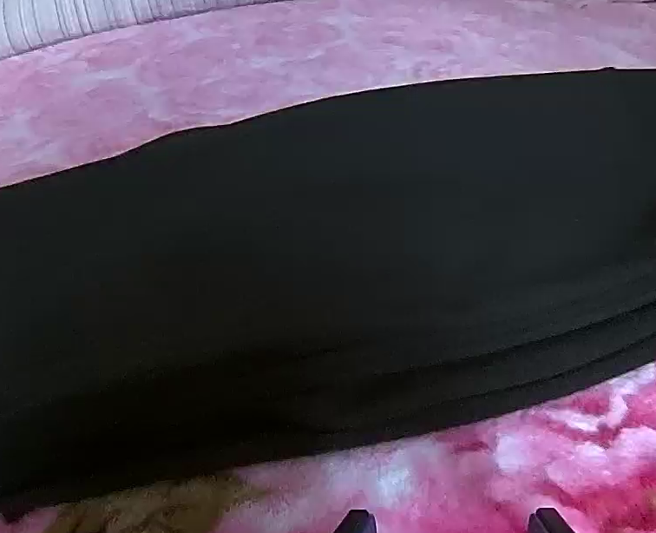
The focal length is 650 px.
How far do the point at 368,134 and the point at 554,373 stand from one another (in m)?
0.162

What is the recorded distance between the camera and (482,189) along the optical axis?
0.290 m

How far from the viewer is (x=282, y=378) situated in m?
0.218

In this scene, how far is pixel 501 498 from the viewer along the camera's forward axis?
0.192 metres

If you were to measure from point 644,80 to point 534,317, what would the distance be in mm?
204

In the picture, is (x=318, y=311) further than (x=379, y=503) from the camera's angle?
Yes

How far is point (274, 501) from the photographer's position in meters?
0.200

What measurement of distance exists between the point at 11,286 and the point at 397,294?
18.3cm

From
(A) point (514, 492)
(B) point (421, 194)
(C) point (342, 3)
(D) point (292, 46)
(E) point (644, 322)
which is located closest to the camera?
(A) point (514, 492)

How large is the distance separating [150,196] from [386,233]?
12.6 cm

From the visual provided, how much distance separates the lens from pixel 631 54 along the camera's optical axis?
0.628 meters

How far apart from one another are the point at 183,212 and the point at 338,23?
507 mm

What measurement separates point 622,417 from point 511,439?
0.144ft

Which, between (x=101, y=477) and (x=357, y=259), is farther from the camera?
(x=357, y=259)

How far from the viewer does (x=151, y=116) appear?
1.787 feet

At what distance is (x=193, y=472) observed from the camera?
0.683 feet

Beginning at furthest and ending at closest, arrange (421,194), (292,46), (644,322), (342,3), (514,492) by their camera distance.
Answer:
(342,3), (292,46), (421,194), (644,322), (514,492)

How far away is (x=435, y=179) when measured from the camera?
0.301 metres

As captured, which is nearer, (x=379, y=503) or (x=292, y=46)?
(x=379, y=503)

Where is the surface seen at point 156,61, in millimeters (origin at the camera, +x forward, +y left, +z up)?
(686, 196, 232)

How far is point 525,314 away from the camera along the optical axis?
23.3cm

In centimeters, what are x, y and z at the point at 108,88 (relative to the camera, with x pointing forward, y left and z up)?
(63.3, 23.1, 18.9)

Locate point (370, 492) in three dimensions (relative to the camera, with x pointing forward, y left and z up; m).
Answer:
(0.200, -0.013, -0.073)
